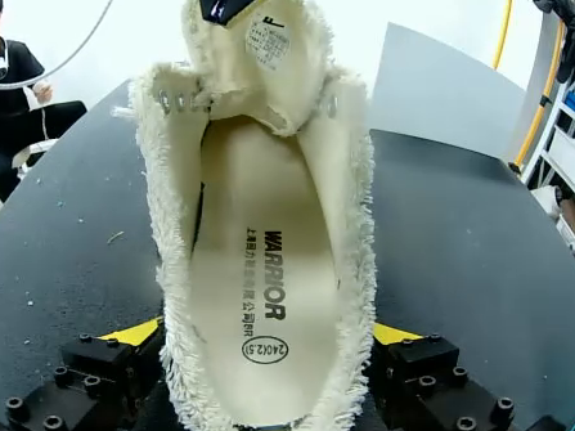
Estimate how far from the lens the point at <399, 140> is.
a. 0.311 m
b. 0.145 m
a
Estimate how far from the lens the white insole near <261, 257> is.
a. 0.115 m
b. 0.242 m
a
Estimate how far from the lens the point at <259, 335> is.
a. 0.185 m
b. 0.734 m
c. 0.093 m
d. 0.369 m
c
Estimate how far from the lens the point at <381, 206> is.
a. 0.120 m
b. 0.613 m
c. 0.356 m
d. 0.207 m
d
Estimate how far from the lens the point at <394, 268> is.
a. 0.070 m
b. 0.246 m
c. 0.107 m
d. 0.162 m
d
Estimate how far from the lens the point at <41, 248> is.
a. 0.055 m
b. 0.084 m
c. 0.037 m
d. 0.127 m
d
